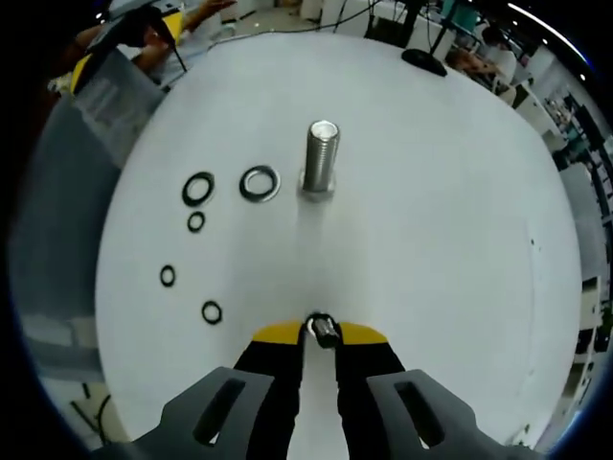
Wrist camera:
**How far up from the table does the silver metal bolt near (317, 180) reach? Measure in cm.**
6.5

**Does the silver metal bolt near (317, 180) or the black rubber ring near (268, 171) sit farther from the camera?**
black rubber ring

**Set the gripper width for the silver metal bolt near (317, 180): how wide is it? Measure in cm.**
1.8

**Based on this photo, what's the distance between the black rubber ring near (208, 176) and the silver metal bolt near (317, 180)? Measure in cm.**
10.1

